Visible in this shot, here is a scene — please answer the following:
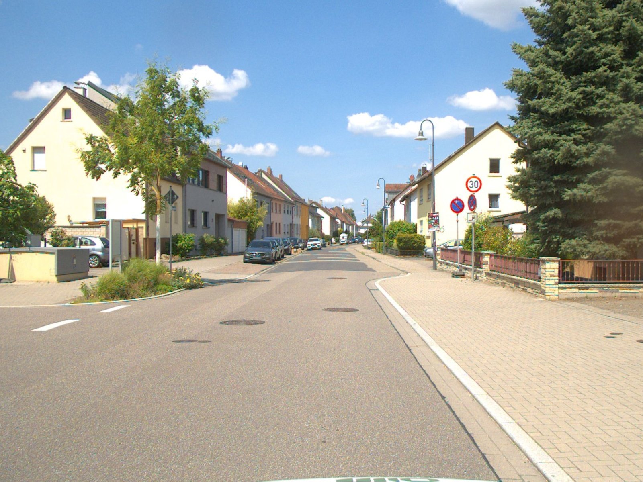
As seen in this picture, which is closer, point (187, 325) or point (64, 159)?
point (187, 325)

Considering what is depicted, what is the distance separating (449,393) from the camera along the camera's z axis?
6506mm

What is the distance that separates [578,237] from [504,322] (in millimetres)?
6151

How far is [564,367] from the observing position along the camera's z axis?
24.7ft

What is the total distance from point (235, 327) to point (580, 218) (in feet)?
33.8

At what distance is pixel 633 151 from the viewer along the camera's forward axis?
1631 centimetres

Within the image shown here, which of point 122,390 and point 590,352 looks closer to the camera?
point 122,390

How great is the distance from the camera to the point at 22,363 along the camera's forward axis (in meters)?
8.41

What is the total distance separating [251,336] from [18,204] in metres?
17.2

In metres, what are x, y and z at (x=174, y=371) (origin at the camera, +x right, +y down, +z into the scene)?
(-1.70, 1.44, 7.62)

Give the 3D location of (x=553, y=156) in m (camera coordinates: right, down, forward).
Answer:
(6.07, -2.12, 16.69)

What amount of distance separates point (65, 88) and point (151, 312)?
30406mm

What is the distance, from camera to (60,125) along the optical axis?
40.2 meters

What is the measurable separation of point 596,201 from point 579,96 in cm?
262

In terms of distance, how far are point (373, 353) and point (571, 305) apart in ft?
23.8

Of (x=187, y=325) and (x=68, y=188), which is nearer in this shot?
(x=187, y=325)

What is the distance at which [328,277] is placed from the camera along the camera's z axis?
26106 millimetres

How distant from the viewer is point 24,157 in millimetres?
39996

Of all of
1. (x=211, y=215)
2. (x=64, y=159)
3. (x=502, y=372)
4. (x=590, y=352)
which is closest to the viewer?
(x=502, y=372)

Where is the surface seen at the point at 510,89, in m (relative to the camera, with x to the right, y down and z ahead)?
(5.27, -4.03, 17.84)

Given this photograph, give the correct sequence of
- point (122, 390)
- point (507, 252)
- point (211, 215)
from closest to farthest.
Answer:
point (122, 390) < point (507, 252) < point (211, 215)

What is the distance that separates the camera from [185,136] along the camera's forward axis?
2289 cm

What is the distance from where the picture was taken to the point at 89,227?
3372cm
